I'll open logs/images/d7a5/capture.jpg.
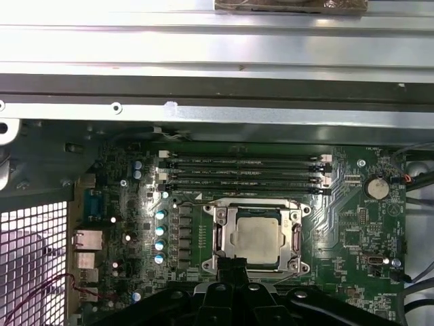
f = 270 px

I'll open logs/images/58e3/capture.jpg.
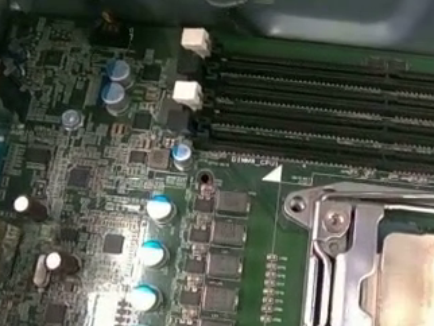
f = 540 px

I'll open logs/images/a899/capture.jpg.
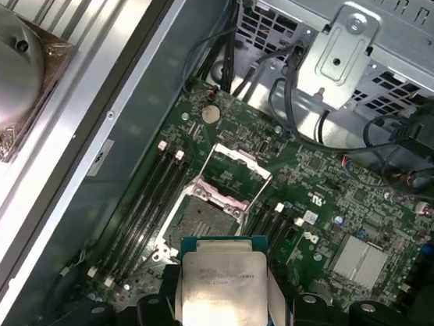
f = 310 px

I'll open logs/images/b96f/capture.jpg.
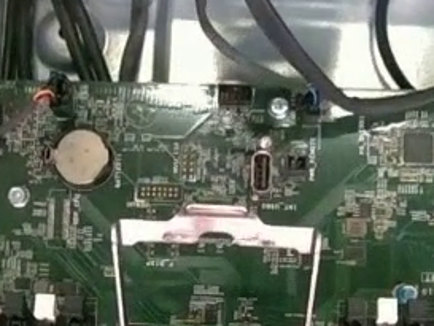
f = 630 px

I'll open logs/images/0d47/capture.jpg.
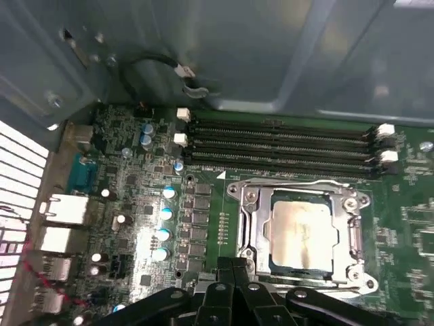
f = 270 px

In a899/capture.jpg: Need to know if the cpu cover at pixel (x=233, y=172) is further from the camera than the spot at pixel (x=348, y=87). Yes
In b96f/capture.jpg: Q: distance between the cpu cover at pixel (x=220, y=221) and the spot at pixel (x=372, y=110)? 0.066 m
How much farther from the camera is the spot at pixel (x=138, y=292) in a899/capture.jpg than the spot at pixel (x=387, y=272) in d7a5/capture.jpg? 0.069 m
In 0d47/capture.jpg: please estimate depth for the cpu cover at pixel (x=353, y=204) 0.186 m
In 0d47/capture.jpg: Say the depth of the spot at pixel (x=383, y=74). 0.160 m
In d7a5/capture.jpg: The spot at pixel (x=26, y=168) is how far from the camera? 0.142 m
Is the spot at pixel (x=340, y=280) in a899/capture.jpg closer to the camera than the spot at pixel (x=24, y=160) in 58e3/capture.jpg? No
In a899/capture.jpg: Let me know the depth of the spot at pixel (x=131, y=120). 0.238 m
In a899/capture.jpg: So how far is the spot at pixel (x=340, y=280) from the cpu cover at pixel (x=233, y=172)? 0.158 m
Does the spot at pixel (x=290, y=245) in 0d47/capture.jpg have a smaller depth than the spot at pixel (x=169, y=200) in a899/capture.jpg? Yes
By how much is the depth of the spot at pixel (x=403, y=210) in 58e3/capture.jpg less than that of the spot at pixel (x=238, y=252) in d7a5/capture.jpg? 0.078 m
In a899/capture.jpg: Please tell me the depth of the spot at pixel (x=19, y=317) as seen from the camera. 0.234 m
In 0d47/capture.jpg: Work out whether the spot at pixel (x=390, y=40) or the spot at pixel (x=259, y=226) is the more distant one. The spot at pixel (x=259, y=226)
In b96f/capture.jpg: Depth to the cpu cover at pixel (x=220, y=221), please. 0.225 m
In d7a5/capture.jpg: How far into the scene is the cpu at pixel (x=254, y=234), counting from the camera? 0.249 m
